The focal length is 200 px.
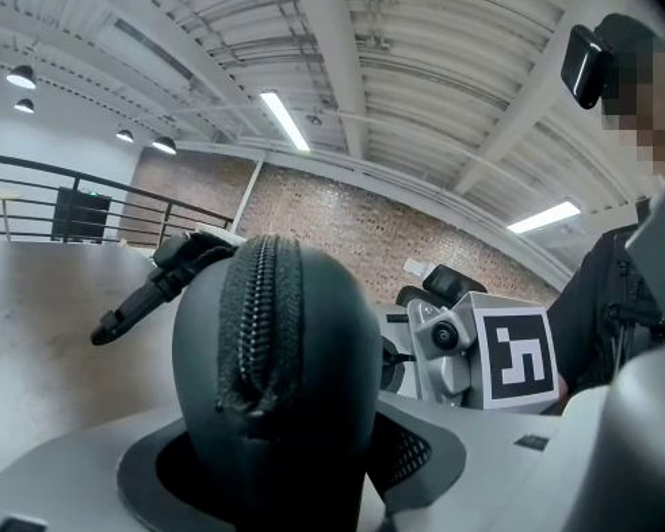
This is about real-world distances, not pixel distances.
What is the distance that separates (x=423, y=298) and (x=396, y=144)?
2.88 meters

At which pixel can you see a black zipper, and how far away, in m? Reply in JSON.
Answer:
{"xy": [258, 324], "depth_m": 0.060}

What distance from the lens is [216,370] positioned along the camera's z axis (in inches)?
2.20

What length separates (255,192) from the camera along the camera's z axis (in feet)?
13.23

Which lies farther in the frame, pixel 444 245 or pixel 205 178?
pixel 205 178

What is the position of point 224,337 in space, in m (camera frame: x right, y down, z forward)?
(-0.035, 0.024, 0.058)

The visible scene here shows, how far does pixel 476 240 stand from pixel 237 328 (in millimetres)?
4174

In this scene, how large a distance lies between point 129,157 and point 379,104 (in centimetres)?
717.0

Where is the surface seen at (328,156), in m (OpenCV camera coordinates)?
(-0.023, -1.978, 3.505)

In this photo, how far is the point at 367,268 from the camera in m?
3.63

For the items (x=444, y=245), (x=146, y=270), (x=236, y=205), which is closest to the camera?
(x=146, y=270)

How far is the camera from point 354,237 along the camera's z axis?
3.70 meters

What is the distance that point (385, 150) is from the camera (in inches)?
129.81

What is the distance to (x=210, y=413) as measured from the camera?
0.175 ft

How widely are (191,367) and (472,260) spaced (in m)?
4.11

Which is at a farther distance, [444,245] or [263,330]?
[444,245]

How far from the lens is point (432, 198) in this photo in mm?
3314

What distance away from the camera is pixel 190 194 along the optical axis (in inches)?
165.76
